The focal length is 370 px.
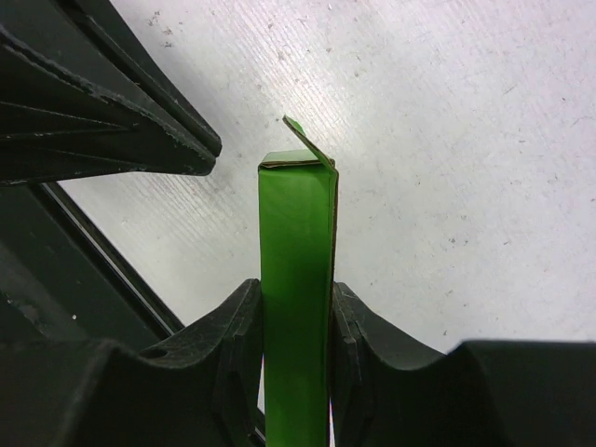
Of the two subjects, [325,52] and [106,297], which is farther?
[106,297]

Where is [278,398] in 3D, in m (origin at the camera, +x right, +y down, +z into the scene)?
(-0.006, 0.063, 0.130)

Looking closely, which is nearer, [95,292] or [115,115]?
[115,115]

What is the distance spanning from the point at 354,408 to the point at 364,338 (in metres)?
0.015

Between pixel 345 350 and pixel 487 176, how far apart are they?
0.711 ft

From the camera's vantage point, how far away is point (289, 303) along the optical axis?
12.2 centimetres

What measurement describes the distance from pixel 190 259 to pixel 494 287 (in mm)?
221

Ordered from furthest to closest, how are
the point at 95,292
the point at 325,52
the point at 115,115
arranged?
the point at 95,292 > the point at 325,52 > the point at 115,115

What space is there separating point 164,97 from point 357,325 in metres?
0.090

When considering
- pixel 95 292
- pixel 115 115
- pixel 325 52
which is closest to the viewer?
pixel 115 115

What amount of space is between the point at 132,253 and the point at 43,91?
17.4cm

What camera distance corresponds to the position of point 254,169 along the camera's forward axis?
244mm

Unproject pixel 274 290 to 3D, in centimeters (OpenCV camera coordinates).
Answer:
(-0.7, 2.3, 12.2)

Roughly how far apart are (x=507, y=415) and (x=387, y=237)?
231 millimetres

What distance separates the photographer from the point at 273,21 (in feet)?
0.747

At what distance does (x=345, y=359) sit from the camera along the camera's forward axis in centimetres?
8.4

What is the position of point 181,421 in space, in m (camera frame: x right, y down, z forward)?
(-0.018, 0.031, 0.056)

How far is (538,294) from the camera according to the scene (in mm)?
272

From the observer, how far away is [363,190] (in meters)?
0.250

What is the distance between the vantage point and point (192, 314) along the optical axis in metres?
0.261

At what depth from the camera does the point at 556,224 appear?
0.262 m

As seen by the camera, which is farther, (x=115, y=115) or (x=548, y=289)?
(x=548, y=289)

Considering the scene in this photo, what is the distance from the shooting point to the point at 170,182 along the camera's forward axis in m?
0.243
